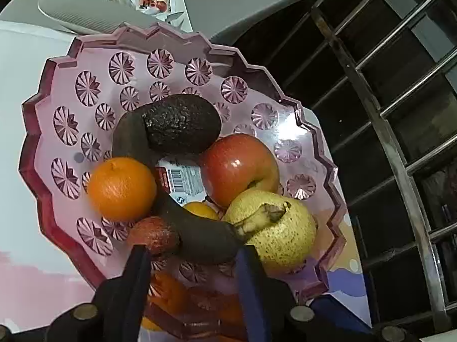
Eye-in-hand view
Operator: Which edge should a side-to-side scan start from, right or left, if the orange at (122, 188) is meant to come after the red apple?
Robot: Right.
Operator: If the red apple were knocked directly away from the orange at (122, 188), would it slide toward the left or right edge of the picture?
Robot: Right.
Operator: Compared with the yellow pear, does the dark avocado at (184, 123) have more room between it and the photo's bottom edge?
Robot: Yes.
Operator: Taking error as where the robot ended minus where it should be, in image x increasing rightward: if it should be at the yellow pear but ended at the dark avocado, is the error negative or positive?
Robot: Negative.
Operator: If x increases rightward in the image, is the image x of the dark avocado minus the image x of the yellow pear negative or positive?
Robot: Negative.
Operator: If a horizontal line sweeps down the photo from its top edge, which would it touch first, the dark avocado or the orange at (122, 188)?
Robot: The dark avocado.
